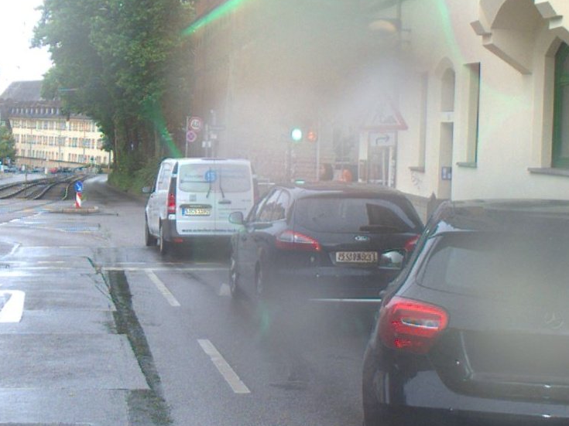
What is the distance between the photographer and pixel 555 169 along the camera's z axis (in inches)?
728

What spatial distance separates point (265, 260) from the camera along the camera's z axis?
40.7 ft

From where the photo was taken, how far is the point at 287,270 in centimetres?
1236

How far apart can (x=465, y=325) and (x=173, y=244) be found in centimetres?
1792

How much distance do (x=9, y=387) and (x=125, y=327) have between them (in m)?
3.67

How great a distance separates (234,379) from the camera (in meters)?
9.44

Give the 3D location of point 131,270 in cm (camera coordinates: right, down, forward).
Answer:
(-248, 90, 2020)

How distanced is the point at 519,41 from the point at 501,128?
203 cm

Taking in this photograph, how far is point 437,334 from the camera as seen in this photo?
573 centimetres

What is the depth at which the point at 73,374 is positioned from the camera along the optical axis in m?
9.55

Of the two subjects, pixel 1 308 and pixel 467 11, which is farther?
pixel 467 11

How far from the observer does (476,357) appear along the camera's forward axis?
5.66m

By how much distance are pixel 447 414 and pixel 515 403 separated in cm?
30

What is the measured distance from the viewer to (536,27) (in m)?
19.4

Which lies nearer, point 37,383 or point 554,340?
point 554,340

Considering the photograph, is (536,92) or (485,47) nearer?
(536,92)

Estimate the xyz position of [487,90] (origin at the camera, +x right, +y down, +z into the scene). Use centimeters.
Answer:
(349, -202, 2189)

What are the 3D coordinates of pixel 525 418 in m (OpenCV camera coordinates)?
(1.05, 0.86, 5.58)

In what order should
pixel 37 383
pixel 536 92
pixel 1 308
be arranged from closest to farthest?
pixel 37 383
pixel 1 308
pixel 536 92

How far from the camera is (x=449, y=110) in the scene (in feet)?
82.2

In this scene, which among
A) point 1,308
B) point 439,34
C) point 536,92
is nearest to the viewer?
point 1,308

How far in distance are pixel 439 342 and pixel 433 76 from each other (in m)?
19.9

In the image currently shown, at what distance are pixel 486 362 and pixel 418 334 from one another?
0.33 meters
